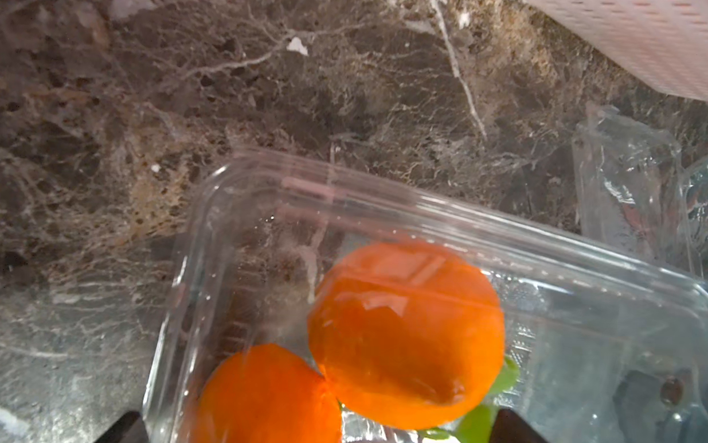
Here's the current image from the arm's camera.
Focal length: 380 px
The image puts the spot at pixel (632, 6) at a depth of 185 millimetres.
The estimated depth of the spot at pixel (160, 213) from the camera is 130 millimetres.
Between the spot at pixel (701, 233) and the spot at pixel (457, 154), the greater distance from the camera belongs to the spot at pixel (701, 233).
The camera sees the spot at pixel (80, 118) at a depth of 111 millimetres.
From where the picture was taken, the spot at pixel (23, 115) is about 102 millimetres away.
